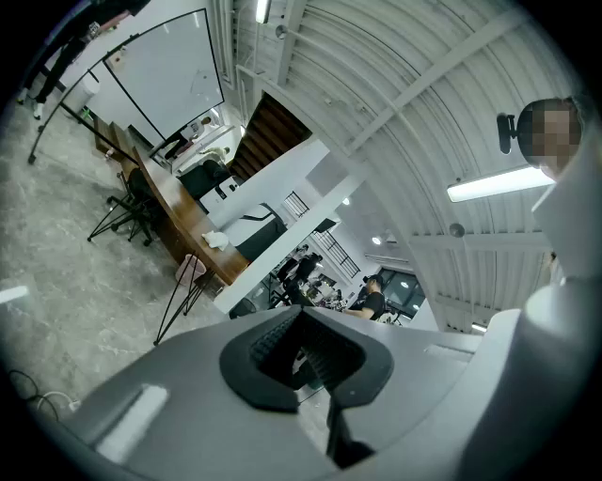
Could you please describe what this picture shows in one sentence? A tilted fisheye view from a gripper with dark jaws shows an office-like room with a whiteboard, a wooden desk, chairs, a few people and a white ribbed ceiling with lights.
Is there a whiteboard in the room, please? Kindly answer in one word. Yes
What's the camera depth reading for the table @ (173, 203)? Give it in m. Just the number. 0.59
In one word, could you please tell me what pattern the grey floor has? Marbled
